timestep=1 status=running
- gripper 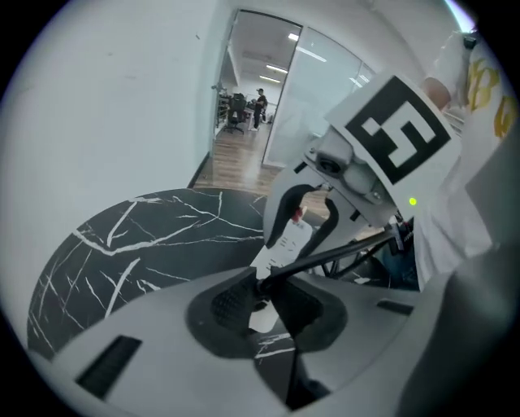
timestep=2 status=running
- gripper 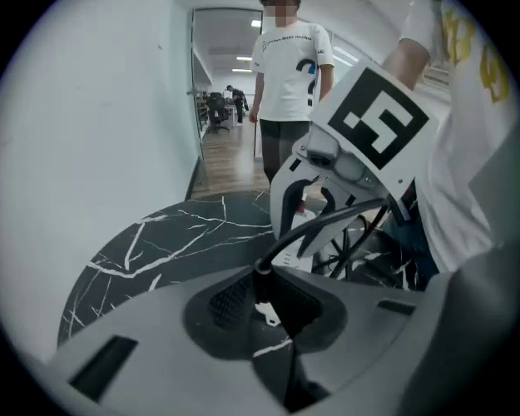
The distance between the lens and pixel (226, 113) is 3.229 metres.
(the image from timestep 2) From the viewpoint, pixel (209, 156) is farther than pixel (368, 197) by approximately 2.075 metres.
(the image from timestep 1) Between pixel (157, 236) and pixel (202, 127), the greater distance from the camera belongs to pixel (202, 127).
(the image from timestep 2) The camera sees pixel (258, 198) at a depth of 0.285 metres.
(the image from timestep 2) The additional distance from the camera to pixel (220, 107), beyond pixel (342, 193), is 2.792 metres.
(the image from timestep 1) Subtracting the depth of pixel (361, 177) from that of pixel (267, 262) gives 0.067 metres.
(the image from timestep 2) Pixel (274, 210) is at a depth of 0.153 metres.
